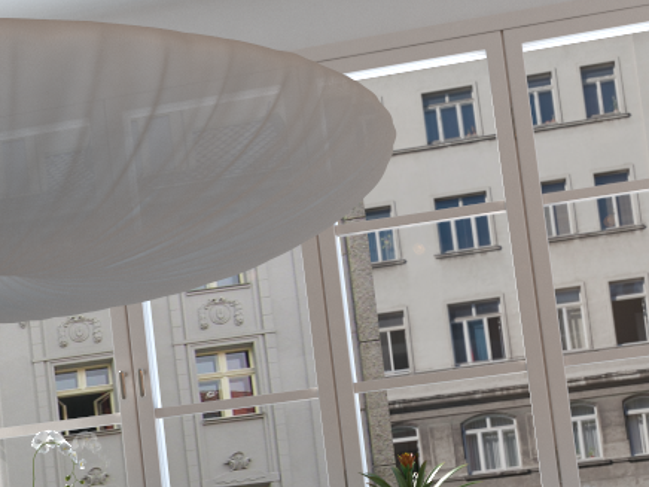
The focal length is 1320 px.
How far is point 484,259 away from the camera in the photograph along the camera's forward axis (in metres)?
60.0

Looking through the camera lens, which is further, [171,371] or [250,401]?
[171,371]

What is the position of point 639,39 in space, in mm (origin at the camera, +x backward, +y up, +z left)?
(-58115, 8717, -13573)

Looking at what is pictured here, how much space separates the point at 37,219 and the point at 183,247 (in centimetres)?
31

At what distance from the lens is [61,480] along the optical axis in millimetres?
63015

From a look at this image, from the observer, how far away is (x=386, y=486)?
13.1 feet

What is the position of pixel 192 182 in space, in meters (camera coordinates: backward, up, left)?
(-1.74, 0.08, 0.17)

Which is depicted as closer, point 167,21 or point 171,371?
point 167,21

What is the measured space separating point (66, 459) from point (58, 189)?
63.6 metres

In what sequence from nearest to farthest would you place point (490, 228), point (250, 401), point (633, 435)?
point (250, 401) < point (633, 435) < point (490, 228)

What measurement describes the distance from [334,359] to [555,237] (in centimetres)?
5547

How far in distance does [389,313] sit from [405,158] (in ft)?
23.6

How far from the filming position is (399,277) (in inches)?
2412

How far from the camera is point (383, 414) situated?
5953 cm

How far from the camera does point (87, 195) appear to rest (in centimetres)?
168

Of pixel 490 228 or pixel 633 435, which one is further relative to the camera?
pixel 490 228

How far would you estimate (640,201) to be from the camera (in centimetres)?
5750

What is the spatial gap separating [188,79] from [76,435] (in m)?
63.5

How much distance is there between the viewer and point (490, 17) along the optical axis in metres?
4.43

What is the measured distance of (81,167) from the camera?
163 cm

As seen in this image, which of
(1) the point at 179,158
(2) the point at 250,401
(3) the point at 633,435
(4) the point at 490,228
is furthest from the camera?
(4) the point at 490,228

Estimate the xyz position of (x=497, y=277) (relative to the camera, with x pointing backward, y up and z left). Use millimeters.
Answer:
(-59625, -1575, -7819)

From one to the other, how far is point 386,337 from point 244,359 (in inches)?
267
